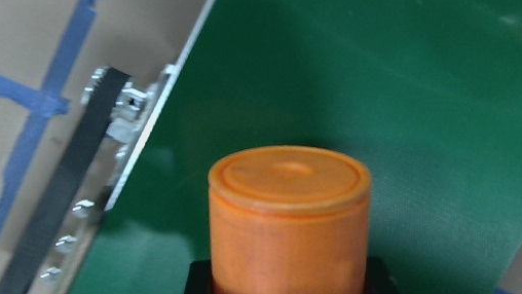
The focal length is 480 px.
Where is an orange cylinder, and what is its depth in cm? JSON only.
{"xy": [289, 206], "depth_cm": 12.4}
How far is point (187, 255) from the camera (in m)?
0.174
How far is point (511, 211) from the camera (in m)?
0.185
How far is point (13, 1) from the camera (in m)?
0.219
